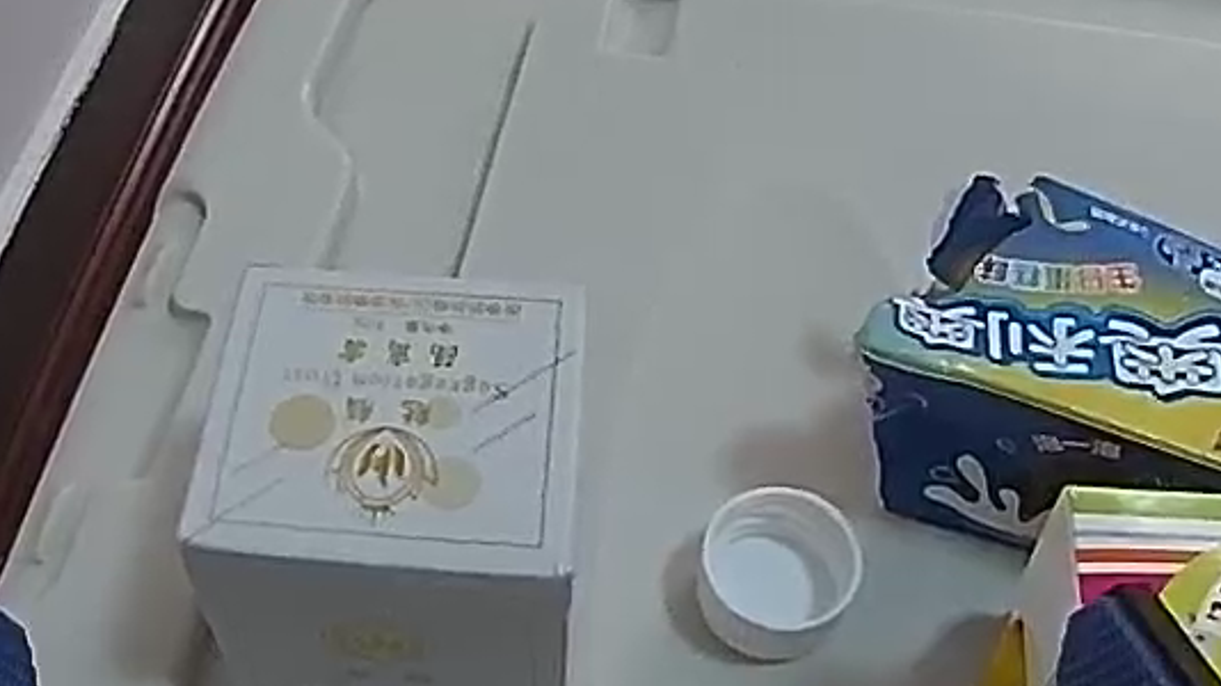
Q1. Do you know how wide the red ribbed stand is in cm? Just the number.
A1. No red ribbed stand in view

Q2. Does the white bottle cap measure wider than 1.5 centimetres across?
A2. Yes

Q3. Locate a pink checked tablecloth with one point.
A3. Pink checked tablecloth not found

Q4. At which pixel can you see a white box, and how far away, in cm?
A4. (387, 497), 21.7 centimetres

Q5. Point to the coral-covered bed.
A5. Not in this picture

